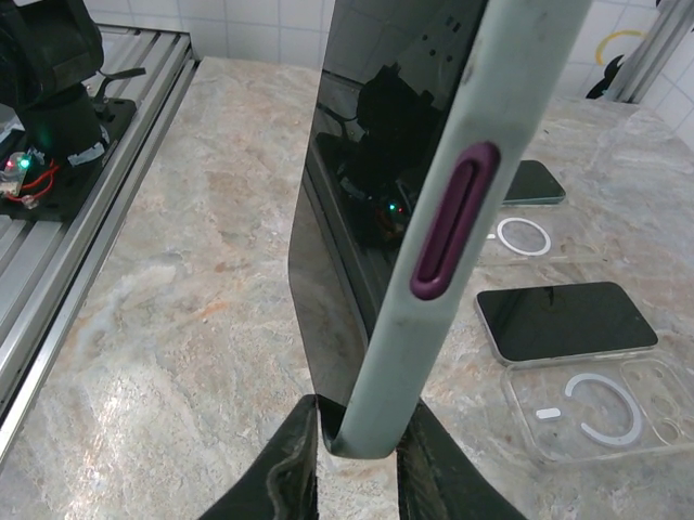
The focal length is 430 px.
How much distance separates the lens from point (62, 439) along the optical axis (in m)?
0.260

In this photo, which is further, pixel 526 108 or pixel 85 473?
pixel 85 473

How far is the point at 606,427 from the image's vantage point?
1.005 feet

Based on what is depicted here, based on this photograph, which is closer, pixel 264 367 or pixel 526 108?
pixel 526 108

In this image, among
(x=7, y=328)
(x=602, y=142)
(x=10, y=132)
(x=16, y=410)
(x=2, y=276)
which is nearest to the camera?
(x=16, y=410)

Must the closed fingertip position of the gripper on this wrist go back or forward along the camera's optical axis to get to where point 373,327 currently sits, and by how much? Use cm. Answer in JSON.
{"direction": "back", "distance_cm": 2.8}

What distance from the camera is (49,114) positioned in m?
0.368

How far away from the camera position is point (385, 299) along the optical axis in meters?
0.063

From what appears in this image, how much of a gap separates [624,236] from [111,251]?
0.508 m

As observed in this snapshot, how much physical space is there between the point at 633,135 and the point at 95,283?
2.290ft

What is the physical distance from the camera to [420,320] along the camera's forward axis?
0.204ft

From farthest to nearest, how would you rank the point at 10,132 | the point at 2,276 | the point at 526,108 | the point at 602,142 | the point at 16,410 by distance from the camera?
1. the point at 602,142
2. the point at 10,132
3. the point at 2,276
4. the point at 16,410
5. the point at 526,108

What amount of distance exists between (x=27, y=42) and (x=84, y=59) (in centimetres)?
4.4

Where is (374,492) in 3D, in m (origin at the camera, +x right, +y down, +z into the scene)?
(0.015, 0.143, 0.261)

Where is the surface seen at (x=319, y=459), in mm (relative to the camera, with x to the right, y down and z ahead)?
(-20, 127, 270)

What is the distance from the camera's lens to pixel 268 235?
0.392m

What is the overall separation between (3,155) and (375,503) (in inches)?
18.47

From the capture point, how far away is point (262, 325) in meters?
0.329

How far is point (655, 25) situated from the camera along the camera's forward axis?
2.125 feet

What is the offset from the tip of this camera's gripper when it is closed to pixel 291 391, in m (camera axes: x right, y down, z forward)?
(-0.044, 0.057, 0.202)

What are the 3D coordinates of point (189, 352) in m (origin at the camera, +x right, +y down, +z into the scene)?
(-0.118, 0.067, 0.307)

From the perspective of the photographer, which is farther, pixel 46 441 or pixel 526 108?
pixel 46 441

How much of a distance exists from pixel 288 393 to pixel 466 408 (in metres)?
0.127

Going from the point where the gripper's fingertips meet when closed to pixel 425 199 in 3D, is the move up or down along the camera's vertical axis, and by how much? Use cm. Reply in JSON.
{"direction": "up", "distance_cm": 4.3}

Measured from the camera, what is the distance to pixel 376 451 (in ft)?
0.247

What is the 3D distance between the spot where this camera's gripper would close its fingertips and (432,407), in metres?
0.225

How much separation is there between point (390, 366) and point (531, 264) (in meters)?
0.380
